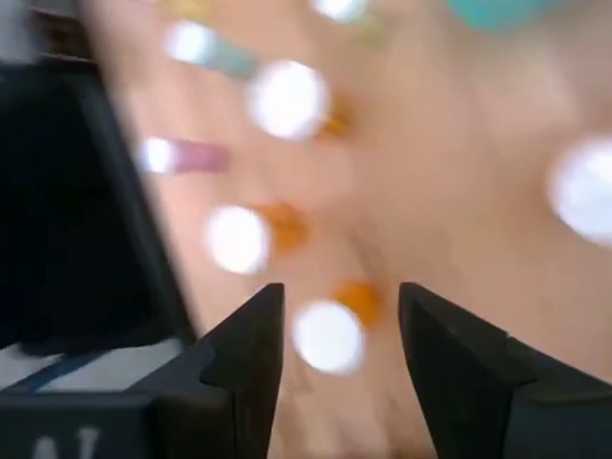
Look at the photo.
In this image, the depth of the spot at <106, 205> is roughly 65 cm.
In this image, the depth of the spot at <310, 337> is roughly 26 cm.
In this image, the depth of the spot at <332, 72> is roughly 30 cm.
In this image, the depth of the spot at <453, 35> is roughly 26 cm.
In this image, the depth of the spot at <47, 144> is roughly 65 cm.
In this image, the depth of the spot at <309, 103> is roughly 24 cm.
